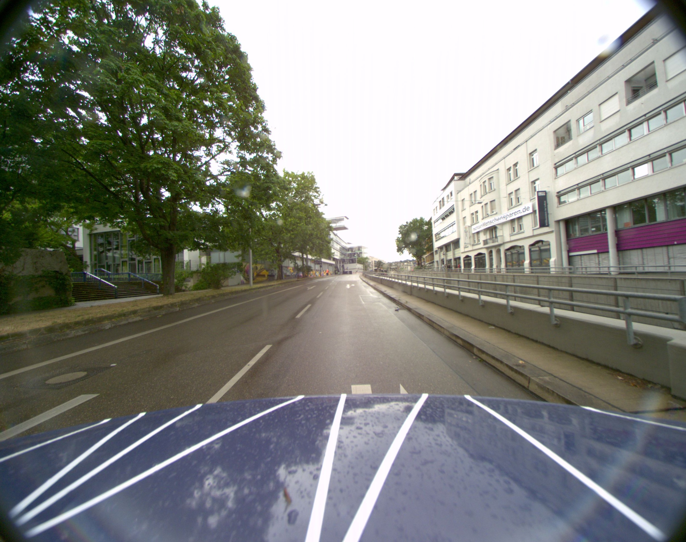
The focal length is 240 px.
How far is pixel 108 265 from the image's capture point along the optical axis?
35071mm

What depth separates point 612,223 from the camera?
20651 mm

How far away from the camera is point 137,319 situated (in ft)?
29.3

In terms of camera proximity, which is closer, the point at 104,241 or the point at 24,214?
the point at 24,214

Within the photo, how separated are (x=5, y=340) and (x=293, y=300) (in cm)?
988

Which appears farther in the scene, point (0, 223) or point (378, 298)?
point (378, 298)

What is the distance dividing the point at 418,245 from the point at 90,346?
262 feet

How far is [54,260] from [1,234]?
11.0 meters

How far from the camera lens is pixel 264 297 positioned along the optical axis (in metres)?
16.5

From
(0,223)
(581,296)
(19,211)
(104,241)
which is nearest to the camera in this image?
(0,223)

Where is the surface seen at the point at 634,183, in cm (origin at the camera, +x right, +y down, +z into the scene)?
(2240, -695, 1862)

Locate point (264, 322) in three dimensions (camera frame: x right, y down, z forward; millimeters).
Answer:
(-2739, 1664, 8290)

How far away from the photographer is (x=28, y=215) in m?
7.85

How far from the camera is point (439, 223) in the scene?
57.9 metres

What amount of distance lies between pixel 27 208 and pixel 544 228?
125ft

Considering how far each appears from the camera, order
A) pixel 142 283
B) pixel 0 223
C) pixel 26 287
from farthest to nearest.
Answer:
pixel 142 283 → pixel 26 287 → pixel 0 223

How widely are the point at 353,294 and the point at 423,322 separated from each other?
9216 mm

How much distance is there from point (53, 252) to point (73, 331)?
12240mm

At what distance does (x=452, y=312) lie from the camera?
24.0 ft

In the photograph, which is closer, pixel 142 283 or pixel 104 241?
pixel 142 283

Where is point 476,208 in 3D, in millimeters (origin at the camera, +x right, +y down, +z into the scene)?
(22213, -10896, 40396)

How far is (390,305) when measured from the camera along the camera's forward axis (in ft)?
35.6

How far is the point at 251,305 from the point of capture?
12807 mm
